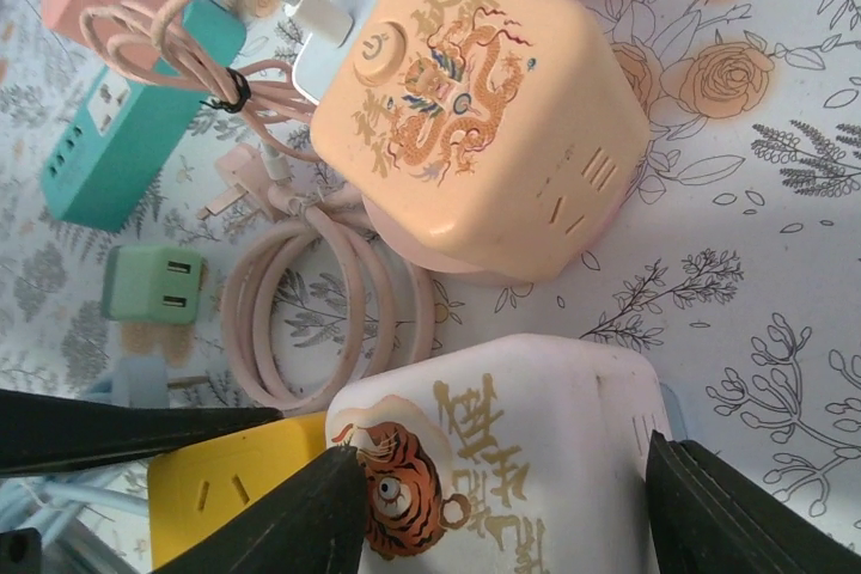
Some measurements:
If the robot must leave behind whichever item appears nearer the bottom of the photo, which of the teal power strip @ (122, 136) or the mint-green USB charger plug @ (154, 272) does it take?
the teal power strip

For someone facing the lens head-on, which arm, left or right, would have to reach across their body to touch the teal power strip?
left

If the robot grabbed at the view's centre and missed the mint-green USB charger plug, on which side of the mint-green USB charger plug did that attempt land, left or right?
right

